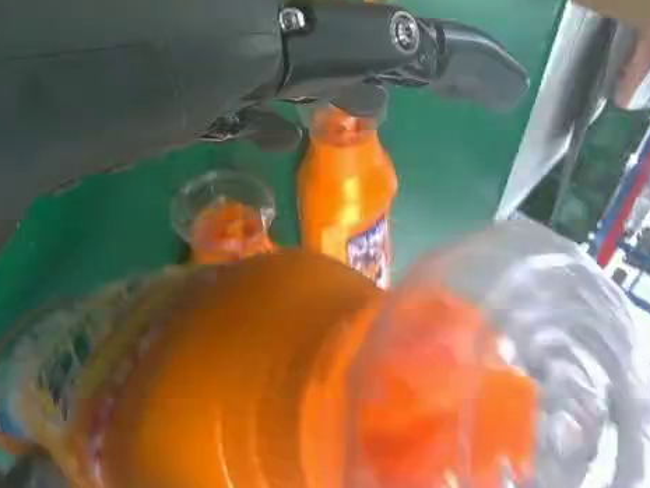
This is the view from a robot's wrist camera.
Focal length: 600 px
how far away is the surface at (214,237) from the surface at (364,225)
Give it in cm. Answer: About 15.2 centimeters.
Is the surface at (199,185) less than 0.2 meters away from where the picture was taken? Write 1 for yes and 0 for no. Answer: 0
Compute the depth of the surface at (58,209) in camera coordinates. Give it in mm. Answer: About 324 millimeters.
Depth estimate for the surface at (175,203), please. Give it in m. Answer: About 0.391 meters.
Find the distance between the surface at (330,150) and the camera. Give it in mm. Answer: About 456 millimeters.
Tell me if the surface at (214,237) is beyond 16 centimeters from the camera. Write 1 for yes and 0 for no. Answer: 1
